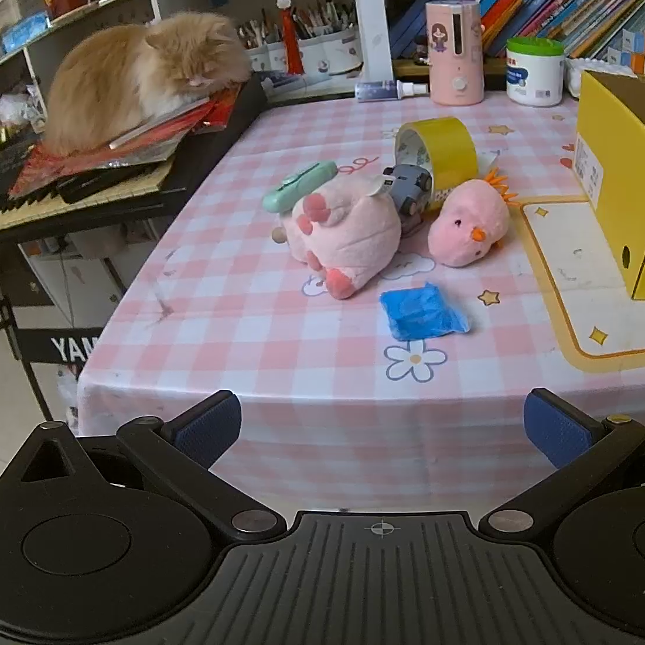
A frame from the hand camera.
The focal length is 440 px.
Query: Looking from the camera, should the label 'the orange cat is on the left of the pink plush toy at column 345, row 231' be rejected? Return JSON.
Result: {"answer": "no"}
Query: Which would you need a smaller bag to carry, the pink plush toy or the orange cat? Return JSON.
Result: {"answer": "the pink plush toy"}
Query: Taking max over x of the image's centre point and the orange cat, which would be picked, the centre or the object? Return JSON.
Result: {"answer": "the centre"}
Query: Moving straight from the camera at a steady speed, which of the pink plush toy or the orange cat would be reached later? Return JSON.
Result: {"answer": "the orange cat"}
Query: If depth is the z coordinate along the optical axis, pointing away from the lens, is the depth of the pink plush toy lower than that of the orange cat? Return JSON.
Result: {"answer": "yes"}
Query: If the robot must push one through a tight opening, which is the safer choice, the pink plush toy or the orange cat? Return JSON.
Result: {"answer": "the pink plush toy"}
